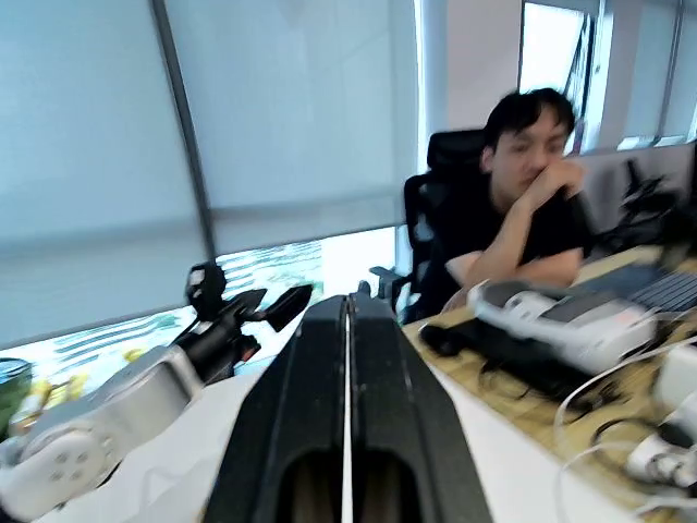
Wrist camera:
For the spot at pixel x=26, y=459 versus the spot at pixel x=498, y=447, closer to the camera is the spot at pixel x=26, y=459.
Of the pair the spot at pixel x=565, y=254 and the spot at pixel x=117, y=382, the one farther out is the spot at pixel x=565, y=254.
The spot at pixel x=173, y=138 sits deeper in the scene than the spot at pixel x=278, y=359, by 1.17 metres.
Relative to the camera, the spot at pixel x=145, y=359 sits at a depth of 0.28 metres.
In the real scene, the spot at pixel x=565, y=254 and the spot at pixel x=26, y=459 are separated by 1.09 metres, point to point.
